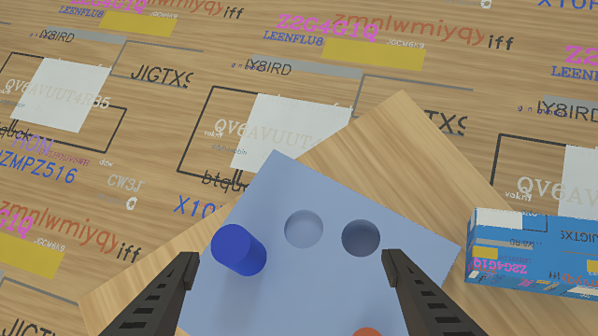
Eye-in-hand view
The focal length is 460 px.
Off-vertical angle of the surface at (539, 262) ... 90°
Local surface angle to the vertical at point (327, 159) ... 90°
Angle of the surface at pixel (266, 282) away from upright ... 90°
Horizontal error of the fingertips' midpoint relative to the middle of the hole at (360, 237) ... 5.2 centimeters
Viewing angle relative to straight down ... 26°
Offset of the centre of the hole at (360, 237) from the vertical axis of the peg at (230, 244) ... 8.5 centimeters
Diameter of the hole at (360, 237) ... 2.8 centimeters
